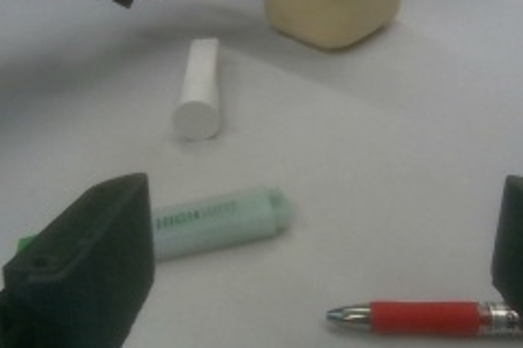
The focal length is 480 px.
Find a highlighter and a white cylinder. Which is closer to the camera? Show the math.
Highlighter: at (217, 222), depth ~ 20.9 cm
White cylinder: at (198, 117), depth ~ 26.8 cm
Comparison: 20.9 < 26.8
Answer: highlighter
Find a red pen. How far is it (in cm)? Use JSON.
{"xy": [449, 318], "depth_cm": 17.1}
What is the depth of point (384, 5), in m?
0.336
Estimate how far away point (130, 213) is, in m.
0.084
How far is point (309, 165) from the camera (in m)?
0.253
